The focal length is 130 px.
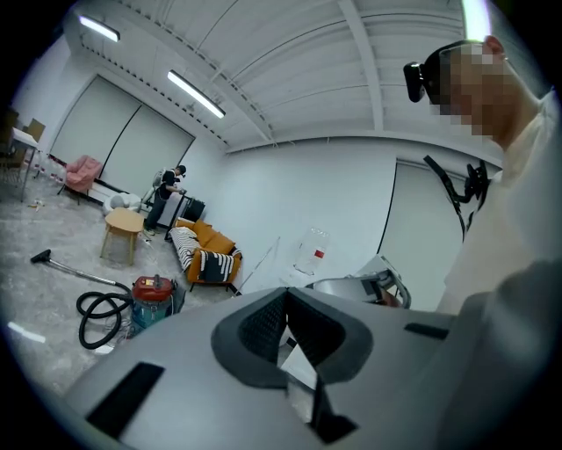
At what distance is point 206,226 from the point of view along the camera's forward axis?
2.45 meters

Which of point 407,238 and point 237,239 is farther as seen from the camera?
point 237,239

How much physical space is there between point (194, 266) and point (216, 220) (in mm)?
1528

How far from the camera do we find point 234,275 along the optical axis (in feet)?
6.06

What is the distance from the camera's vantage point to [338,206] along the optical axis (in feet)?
4.71

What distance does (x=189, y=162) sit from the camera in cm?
288.3

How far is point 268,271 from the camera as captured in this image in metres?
1.66

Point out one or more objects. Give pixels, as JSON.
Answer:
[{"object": "vacuum cleaner", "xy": [154, 297]}]

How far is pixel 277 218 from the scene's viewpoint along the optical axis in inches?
72.51

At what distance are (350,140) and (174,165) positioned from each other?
3.99m

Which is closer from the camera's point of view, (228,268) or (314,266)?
(314,266)

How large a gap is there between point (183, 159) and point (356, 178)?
3846 mm

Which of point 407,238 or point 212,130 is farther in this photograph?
point 212,130

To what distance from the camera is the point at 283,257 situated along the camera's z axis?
1606 mm

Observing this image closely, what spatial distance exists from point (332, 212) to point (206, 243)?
196.7 centimetres

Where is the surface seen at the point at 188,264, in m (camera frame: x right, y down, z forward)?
(-1.141, 0.480, 1.390)

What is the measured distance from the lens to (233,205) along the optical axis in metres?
2.53

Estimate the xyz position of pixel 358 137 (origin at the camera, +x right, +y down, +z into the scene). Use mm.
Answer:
(1080, -1238, 1550)
